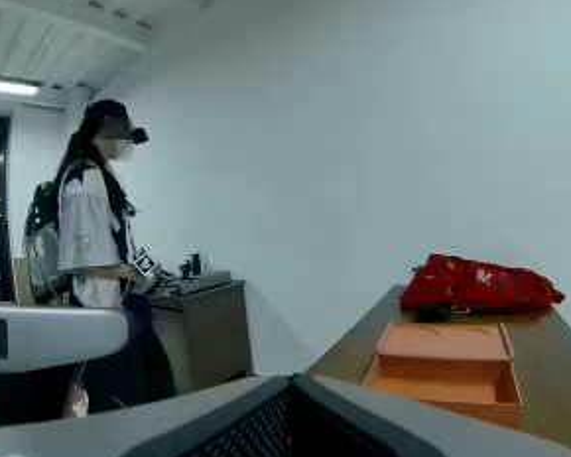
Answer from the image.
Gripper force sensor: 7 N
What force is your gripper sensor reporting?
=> 7 N
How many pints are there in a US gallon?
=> 8 pints
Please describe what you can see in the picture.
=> A person in a dark cap and light top with a backpack stands at the left near a table of equipment, while a red bag and an open orange box sit on a table at the right.
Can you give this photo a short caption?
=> A plain room with tables along a pale wall and a person standing to one side.
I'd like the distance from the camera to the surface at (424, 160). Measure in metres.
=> ~1.18 m
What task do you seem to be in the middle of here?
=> Possibly packing items into a box
